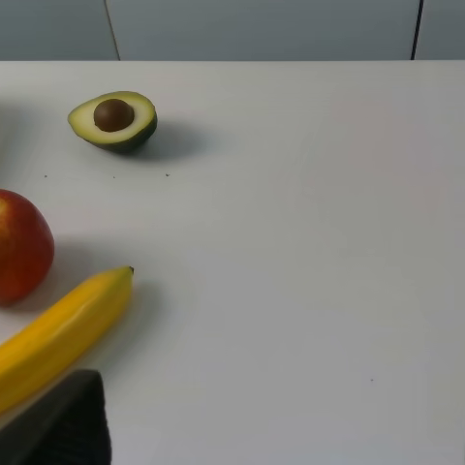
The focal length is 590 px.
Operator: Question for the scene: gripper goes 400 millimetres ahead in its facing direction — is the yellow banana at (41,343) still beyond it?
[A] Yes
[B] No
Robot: B
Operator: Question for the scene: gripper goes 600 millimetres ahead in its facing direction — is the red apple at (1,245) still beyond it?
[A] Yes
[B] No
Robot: B
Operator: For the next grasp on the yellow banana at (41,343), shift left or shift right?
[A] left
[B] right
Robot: A
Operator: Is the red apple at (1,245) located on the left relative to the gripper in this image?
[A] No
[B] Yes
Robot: B
